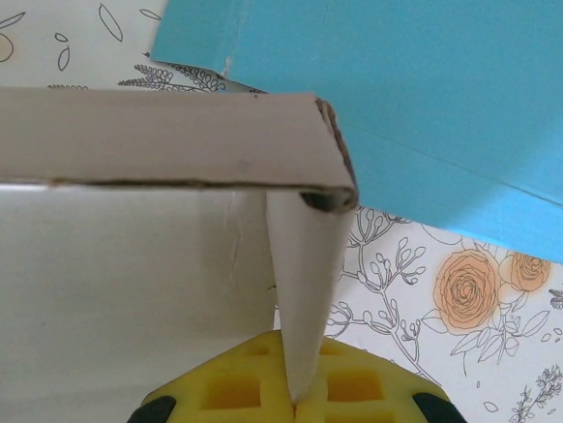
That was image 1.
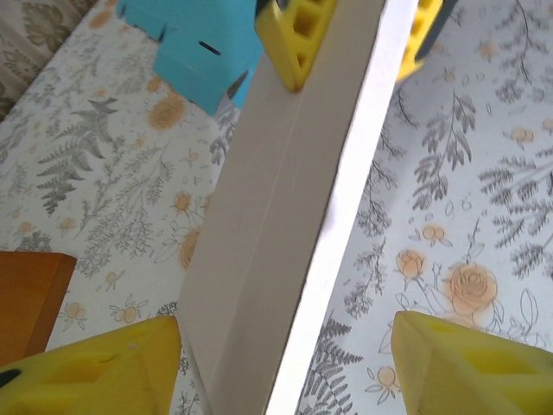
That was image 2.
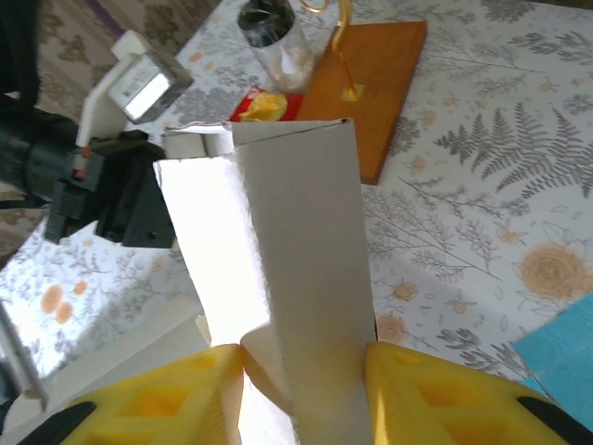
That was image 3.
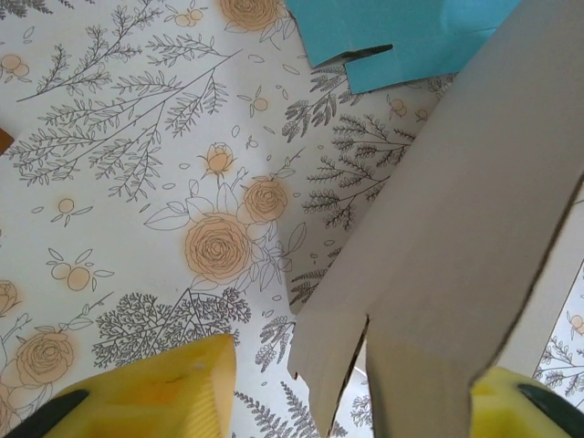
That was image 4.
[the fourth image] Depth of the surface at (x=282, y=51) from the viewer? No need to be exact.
Approximately 0.25m.
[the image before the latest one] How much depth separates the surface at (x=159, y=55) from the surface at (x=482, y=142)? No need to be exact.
0.14m more distance.
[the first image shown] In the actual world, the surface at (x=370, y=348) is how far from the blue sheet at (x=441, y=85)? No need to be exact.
About 0.11m apart.
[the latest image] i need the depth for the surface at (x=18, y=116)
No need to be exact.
It's 0.21m away.
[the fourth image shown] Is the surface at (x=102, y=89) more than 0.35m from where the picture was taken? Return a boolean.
False
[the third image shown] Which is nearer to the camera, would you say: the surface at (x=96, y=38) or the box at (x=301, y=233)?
Going with the box at (x=301, y=233).
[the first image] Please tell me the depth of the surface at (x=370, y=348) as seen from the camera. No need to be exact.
Close to 0.16m.
